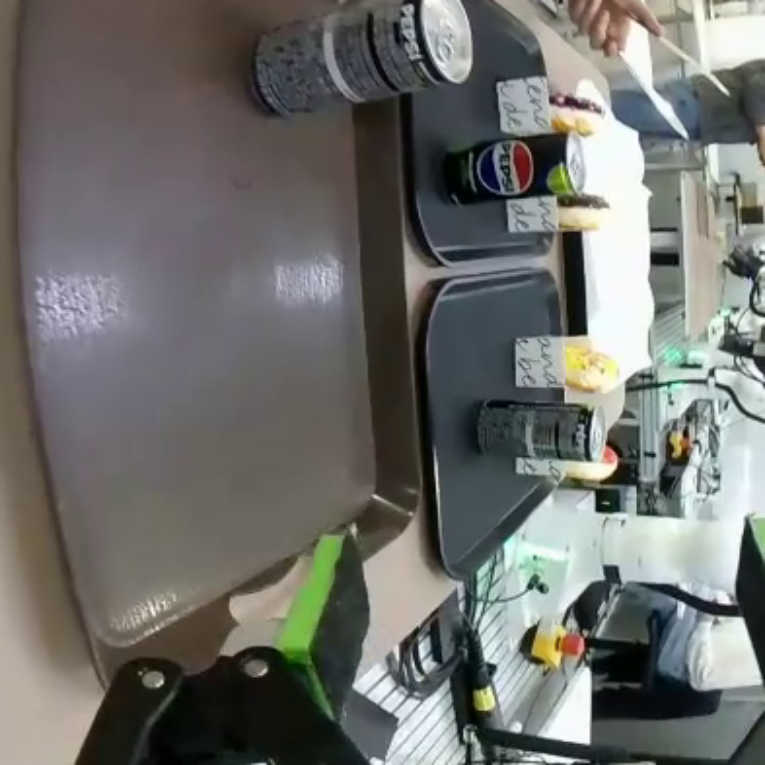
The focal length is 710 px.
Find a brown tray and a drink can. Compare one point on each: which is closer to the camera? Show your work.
Brown tray: pixel (209, 427), depth ≈ 36.9 cm
Drink can: pixel (546, 164), depth ≈ 54.6 cm
Compare the depths: 36.9 < 54.6
Closer to the camera: brown tray
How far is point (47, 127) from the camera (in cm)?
27.1
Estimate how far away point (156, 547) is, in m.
0.328
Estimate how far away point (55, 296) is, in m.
0.278
